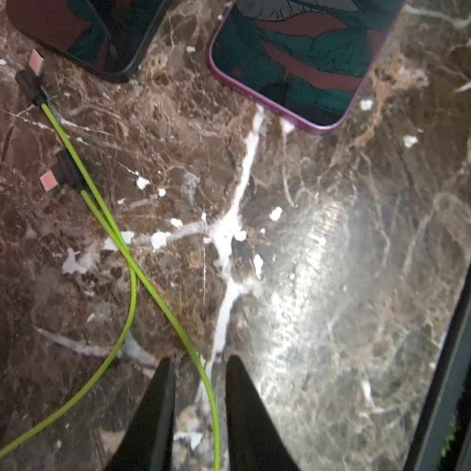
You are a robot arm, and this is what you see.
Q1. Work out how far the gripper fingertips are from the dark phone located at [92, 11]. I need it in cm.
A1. 15.6 cm

